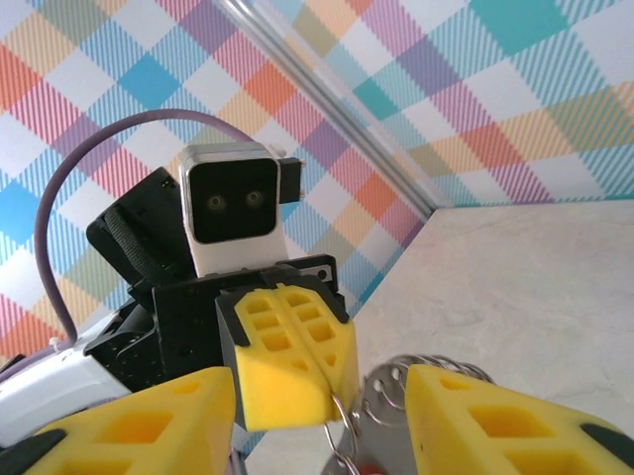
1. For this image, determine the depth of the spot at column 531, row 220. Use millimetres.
653
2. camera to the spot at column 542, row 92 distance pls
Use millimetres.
515
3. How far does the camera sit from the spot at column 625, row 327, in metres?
0.420
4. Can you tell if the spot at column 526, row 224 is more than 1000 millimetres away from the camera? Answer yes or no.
No
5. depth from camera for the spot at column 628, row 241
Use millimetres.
488
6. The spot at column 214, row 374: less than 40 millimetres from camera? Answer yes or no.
No
